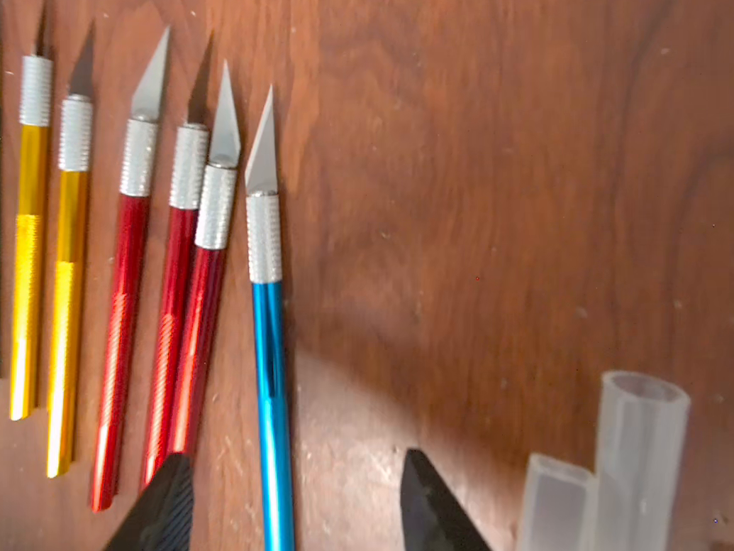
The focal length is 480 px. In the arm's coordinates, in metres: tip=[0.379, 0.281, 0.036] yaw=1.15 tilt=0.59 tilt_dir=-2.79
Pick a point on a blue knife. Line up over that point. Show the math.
Blue knife: at (269, 353)
Going straight down, the gripper lands at: (343, 423)
Offset right in the image: about -0.019 m
Offset up in the image: about 0.015 m
Image right, in the arm's axes = (cos(yaw), sin(yaw)) = (cos(1.15), sin(1.15)) = (0.408, 0.913)
Image up, in the arm's axes = (-sin(yaw), cos(yaw)) = (-0.913, 0.408)
Move = offset right * image right + offset up * image up = -0.019 * (0.408, 0.913) + 0.015 * (-0.913, 0.408) = (-0.021, -0.011) m
New position = tip + move = (0.379, 0.281) + (-0.021, -0.011) = (0.358, 0.270) m
Distance to move = sqrt((-0.021)^2 + (-0.011)^2) = 0.024 m
Lined up already (within 0.02 m)? 0.024 >= 0.02, so no
